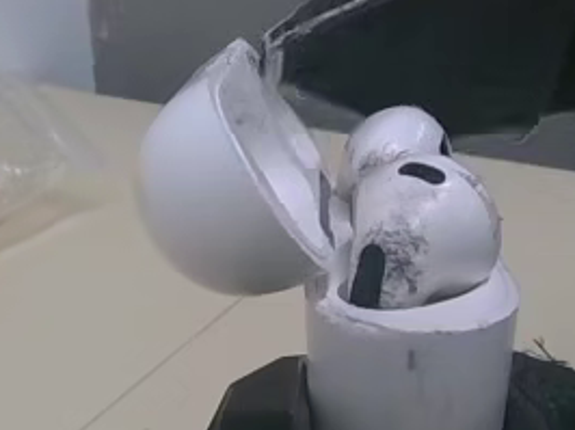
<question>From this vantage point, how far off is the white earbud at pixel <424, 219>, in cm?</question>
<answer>7.5 cm</answer>
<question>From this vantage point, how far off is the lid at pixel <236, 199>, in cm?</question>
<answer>7.2 cm</answer>
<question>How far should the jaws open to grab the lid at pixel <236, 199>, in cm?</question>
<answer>1.8 cm</answer>
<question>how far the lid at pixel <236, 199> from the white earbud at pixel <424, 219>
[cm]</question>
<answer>1.7 cm</answer>
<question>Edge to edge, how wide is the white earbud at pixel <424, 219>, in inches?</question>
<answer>0.5 in</answer>
